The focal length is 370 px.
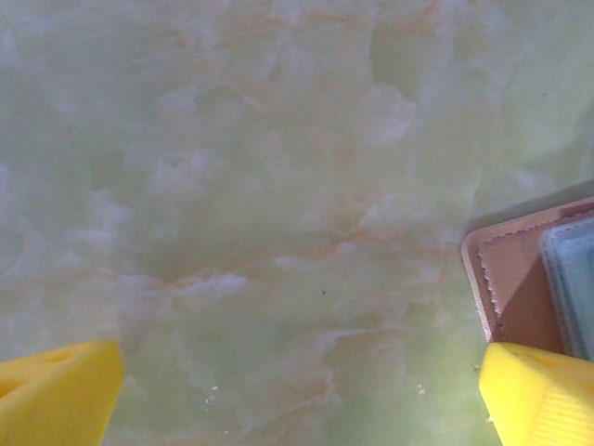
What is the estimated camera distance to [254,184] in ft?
0.309

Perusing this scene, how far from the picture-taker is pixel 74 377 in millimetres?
75

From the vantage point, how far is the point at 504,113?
3.59 inches

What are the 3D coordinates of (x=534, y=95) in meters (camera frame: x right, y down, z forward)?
(0.060, -0.032, 0.091)

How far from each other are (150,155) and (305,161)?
0.041m

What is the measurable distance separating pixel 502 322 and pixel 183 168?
9.1 cm

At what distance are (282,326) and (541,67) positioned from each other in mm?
93

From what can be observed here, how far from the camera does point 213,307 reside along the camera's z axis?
0.314 ft

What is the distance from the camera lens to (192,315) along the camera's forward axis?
9.6 cm

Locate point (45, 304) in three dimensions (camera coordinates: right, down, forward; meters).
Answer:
(-0.068, 0.022, 0.098)

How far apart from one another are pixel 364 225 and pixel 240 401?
0.057 meters

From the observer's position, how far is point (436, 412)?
0.094 m

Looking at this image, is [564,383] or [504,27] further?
[504,27]

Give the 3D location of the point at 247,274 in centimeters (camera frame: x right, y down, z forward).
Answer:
(-1.3, 1.3, 9.5)

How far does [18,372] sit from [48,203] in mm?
44

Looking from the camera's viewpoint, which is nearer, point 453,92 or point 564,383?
point 564,383

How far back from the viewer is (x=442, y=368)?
9.4 centimetres

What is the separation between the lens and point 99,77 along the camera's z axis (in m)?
0.095

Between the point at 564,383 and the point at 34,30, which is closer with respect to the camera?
the point at 564,383

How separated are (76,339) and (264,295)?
53 mm

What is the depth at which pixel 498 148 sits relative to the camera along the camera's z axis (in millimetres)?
92
